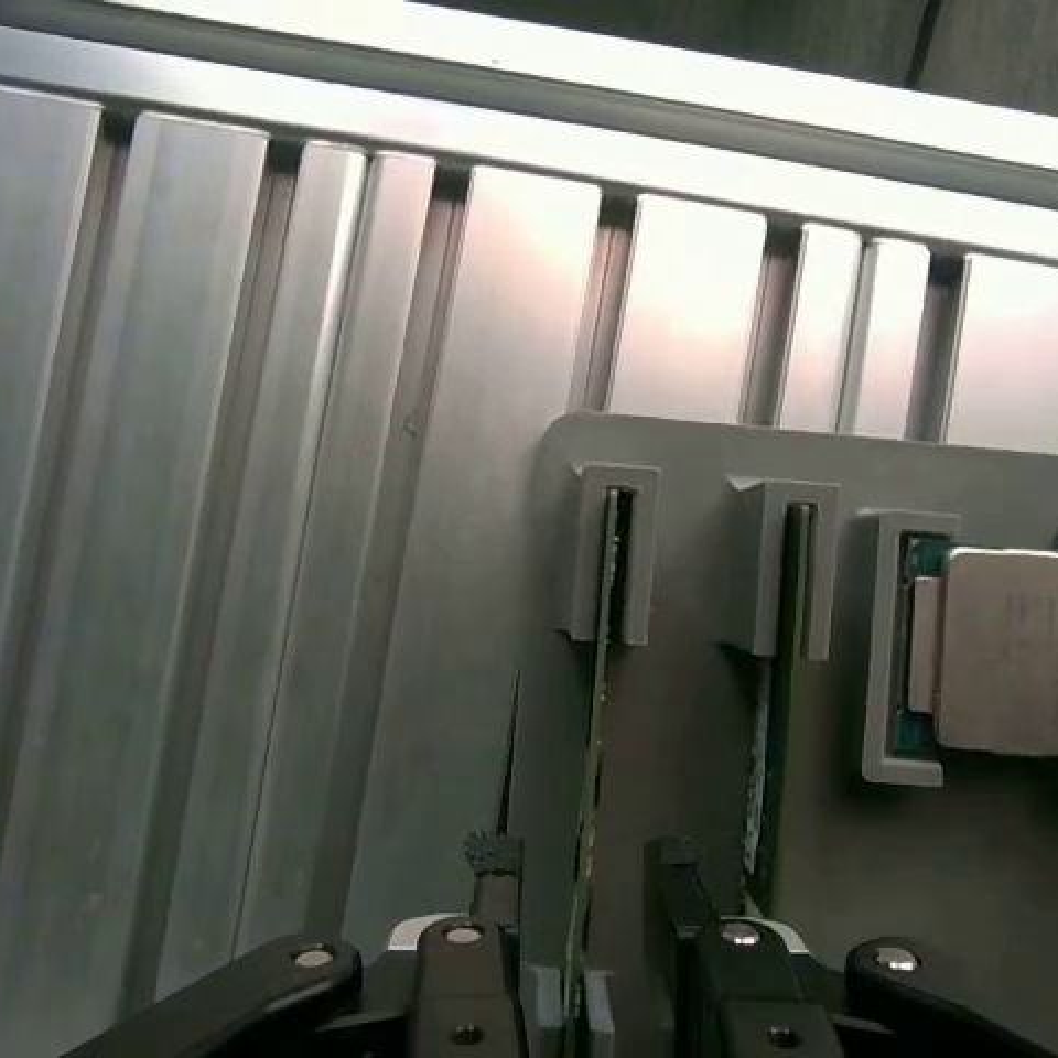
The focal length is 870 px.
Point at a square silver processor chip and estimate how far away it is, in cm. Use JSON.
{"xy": [1026, 666], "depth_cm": 18.1}
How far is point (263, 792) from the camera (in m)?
0.200
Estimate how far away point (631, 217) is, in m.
0.209
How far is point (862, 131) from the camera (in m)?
0.207
